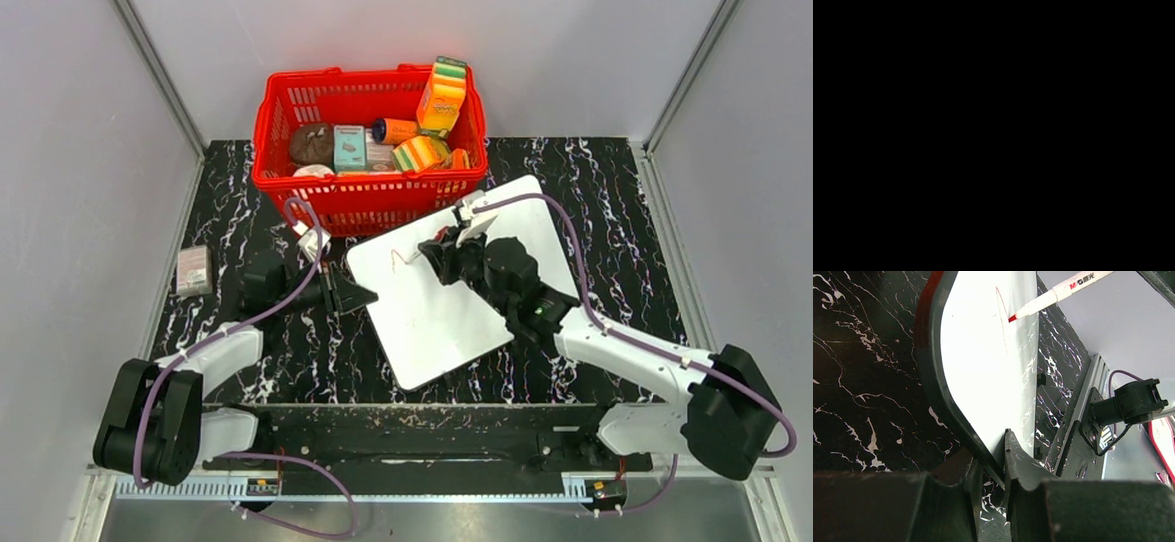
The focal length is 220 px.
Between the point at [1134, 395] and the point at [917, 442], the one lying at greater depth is the point at [1134, 395].
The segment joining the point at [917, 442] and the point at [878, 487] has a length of 22.7 centimeters.
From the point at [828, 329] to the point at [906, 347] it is 8.1 centimeters.
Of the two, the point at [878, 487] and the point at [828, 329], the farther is the point at [828, 329].
